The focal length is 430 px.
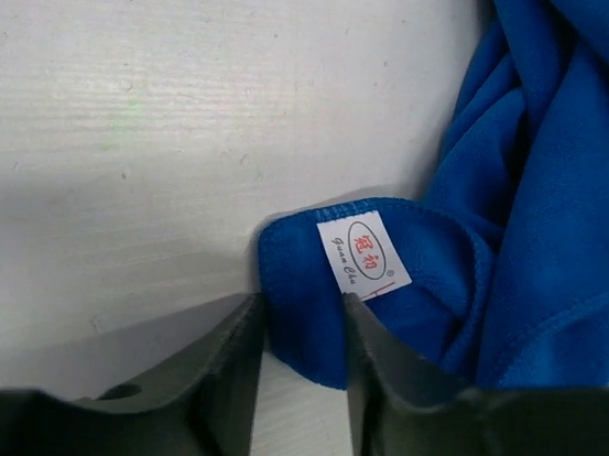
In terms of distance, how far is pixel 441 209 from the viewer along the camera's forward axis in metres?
0.163

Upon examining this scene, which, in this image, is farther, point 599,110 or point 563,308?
point 599,110

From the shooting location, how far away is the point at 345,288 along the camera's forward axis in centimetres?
15.2

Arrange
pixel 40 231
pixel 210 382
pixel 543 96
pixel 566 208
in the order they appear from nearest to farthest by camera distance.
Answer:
pixel 210 382, pixel 40 231, pixel 566 208, pixel 543 96

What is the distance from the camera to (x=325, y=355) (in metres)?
0.154

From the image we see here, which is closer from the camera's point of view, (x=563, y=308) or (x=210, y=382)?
(x=210, y=382)

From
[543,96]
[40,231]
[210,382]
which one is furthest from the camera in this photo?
[543,96]

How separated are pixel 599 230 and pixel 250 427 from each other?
12.9 centimetres

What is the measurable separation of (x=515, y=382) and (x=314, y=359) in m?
0.069

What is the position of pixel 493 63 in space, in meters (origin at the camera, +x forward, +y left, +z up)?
(0.184, -0.084, 0.073)

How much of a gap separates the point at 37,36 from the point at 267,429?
0.144 m

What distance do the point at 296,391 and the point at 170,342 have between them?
56mm

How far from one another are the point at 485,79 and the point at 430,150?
0.039 metres

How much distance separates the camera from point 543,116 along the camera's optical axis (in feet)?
0.545

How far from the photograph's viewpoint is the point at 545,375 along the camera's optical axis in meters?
0.147

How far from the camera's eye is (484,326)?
149 mm

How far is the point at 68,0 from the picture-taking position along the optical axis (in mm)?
115

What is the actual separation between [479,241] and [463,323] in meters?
0.031

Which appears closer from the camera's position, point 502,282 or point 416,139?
point 502,282

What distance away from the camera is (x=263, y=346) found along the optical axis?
0.490 ft

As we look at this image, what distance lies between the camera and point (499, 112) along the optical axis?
16.9cm

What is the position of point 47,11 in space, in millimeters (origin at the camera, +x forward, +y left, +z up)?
(113, 66, 56)

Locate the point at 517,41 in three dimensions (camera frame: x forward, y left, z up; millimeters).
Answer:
(177, -90, 79)
